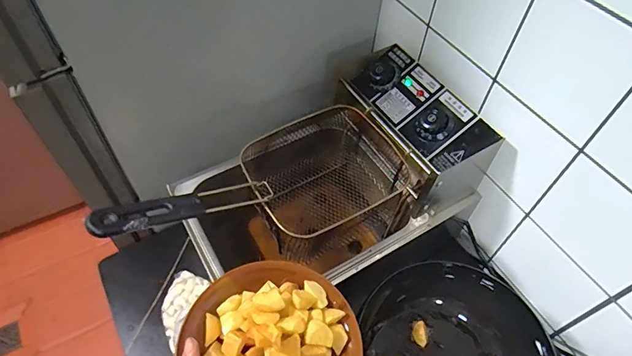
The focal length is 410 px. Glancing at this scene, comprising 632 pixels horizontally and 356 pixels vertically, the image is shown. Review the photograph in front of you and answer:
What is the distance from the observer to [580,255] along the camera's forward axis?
0.58m

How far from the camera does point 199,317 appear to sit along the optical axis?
449 mm

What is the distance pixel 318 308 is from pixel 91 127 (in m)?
0.44

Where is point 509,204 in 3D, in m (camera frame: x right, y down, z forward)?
(0.318, 0.044, 0.680)

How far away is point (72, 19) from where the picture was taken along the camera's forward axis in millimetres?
491

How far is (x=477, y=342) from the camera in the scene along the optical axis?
0.57 m

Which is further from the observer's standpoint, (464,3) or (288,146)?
(288,146)

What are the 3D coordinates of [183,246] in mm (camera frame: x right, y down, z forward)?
(-247, 127, 770)

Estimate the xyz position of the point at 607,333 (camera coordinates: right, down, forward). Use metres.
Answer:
(0.419, 0.224, 0.595)

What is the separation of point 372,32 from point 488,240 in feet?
1.39

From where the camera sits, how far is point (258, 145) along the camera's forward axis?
0.62 metres

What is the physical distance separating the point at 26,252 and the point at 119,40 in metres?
1.30

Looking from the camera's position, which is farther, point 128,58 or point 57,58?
point 128,58

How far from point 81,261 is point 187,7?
4.149ft

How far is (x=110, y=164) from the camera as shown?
68.7 centimetres

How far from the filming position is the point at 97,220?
1.417 ft

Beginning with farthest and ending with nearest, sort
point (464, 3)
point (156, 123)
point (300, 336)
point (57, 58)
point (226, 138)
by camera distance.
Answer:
point (226, 138)
point (156, 123)
point (464, 3)
point (57, 58)
point (300, 336)

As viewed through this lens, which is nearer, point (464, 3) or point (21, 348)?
point (464, 3)

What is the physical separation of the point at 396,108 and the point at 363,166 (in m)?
0.12

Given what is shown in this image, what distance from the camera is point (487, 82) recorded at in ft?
1.96

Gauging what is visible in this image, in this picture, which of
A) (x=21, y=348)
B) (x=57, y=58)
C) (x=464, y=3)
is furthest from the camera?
(x=21, y=348)

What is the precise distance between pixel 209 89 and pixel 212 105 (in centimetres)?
3.2

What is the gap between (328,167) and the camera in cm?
72.1
